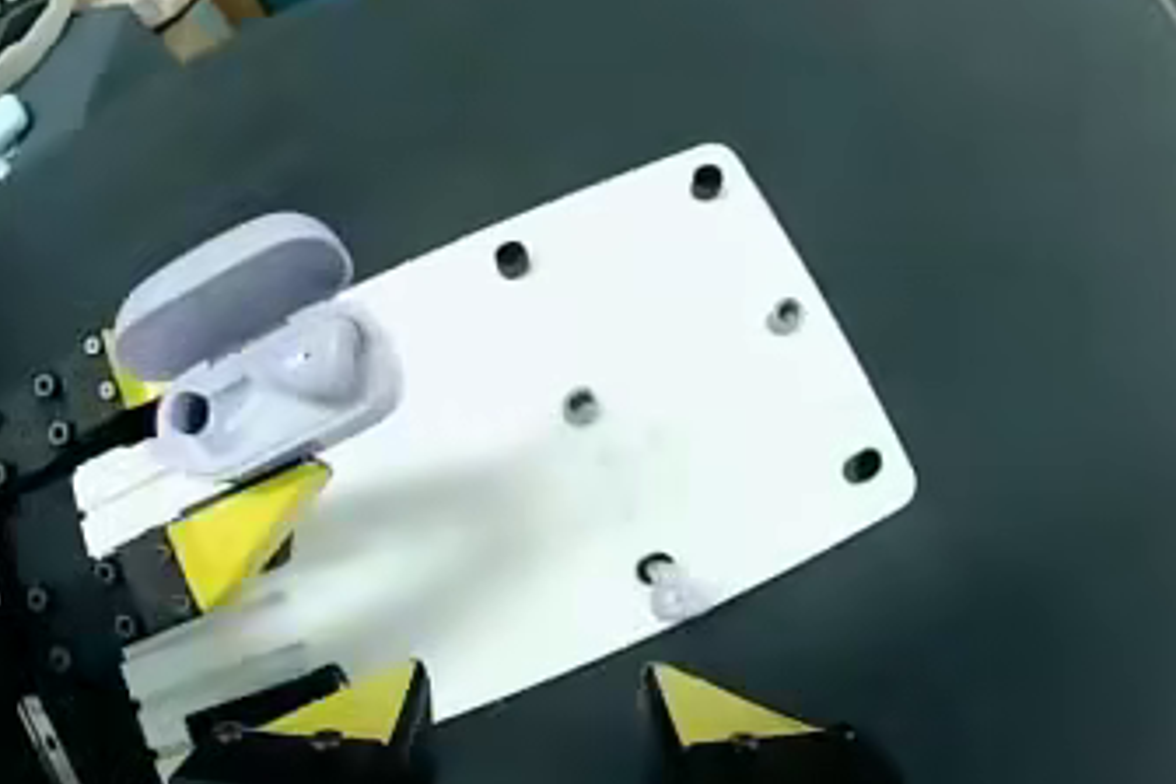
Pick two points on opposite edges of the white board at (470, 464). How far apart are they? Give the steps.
Actual size ≈ 15.6 cm
Opposite edges: (388, 275), (561, 673)
Apparent size = √((561 − 388)² + (673 − 275)²) = 434 px
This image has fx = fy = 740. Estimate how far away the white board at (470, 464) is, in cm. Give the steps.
Distance = focal length × actual size / apparent size = 740 × 15.6 / 434 = 26.6 cm
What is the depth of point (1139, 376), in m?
0.25
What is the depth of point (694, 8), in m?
0.31
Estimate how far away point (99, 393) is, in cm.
13.6
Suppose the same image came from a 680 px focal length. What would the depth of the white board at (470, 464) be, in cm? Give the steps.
Distance = focal length × actual size / apparent size = 680 × 15.6 / 434 = 24.4 cm
